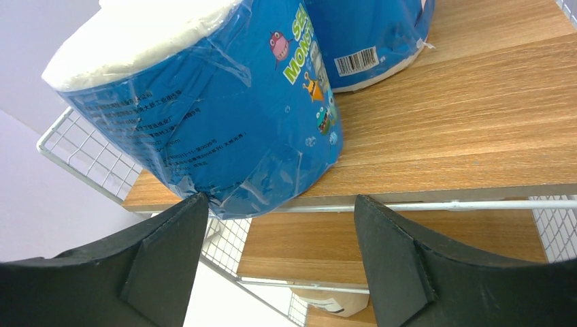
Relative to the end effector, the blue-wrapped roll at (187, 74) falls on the left.
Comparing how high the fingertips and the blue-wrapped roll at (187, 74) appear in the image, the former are lower.
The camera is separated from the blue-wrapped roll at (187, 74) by 3.8 inches.
